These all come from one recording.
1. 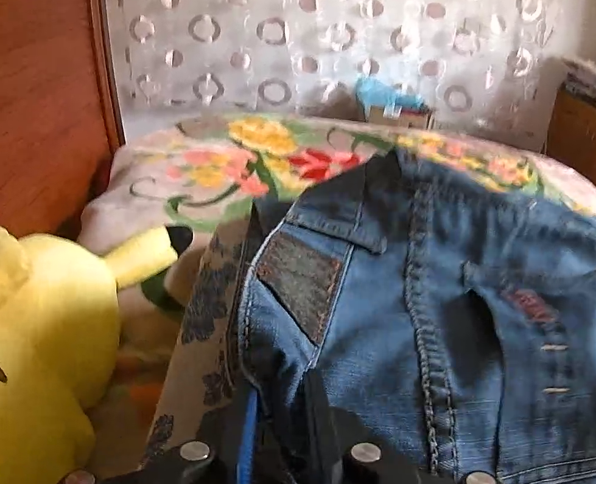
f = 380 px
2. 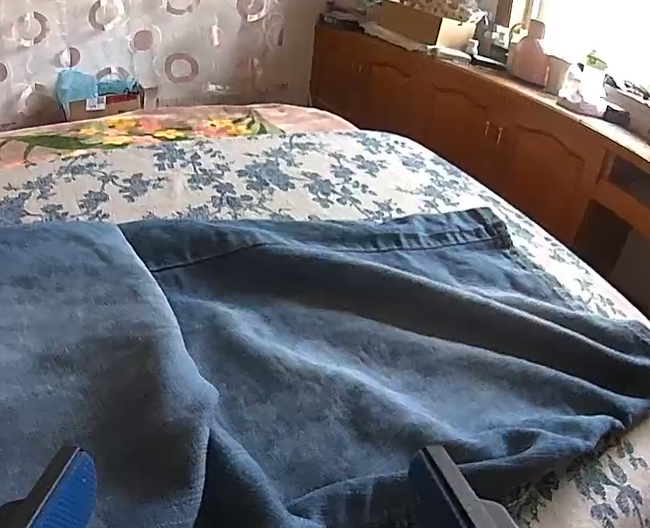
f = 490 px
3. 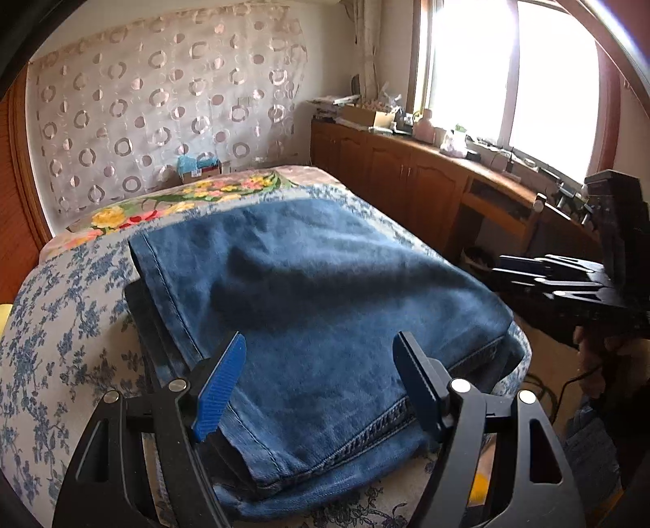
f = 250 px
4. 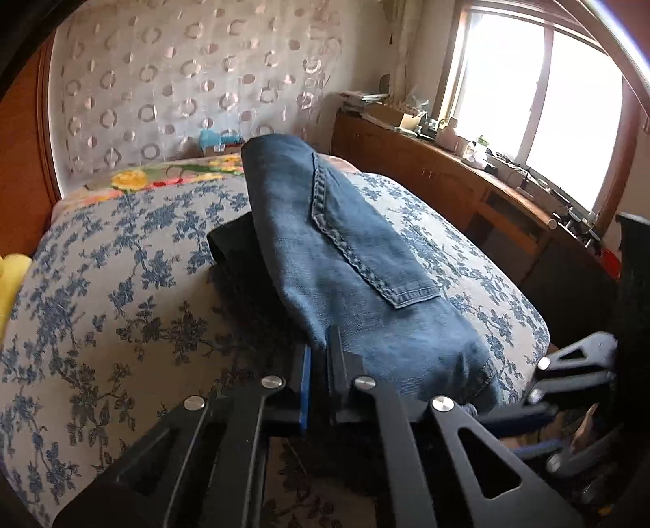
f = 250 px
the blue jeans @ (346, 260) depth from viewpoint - 16.5 centimetres
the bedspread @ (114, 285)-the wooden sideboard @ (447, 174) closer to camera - The bedspread
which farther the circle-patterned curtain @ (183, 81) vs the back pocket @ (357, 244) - The circle-patterned curtain
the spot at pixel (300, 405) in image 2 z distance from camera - 21.1 centimetres
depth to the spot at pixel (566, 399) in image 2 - 25.1 centimetres
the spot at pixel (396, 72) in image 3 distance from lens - 141.6 centimetres
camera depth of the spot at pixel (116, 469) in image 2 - 14.4 centimetres
